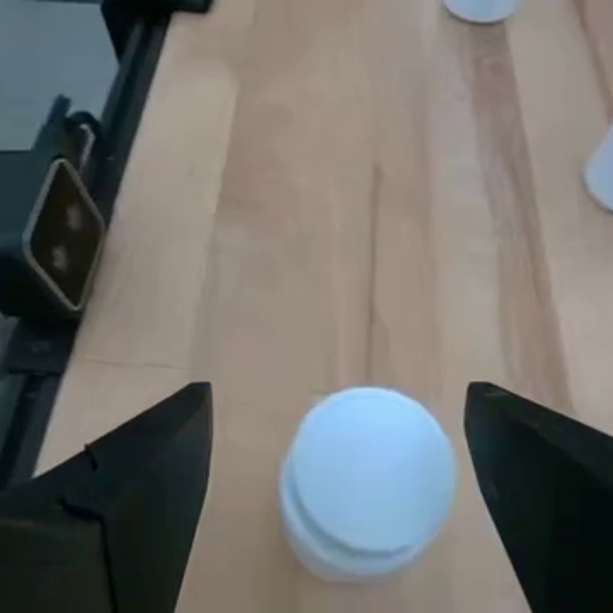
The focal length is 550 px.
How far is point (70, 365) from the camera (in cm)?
20.5
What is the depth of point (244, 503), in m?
0.181
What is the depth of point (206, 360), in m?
0.206
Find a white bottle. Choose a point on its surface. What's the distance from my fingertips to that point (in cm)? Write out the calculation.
Where the fingertips would meet: pixel (340, 402), depth: about 10.9 cm
White bottle: pixel (370, 481), depth: about 11.8 cm
Ahead = object depth - fingertip depth = 11.8 - 10.9 = 0.9 cm
Right of the fingertips: about 0.7 cm
Down from the fingertips: about 1.8 cm
Straight-line distance = sqrt(ahead^2 + right^2 + down^2) = sqrt(0.9^2 + 0.7^2 + 1.8^2) = 2.1 cm
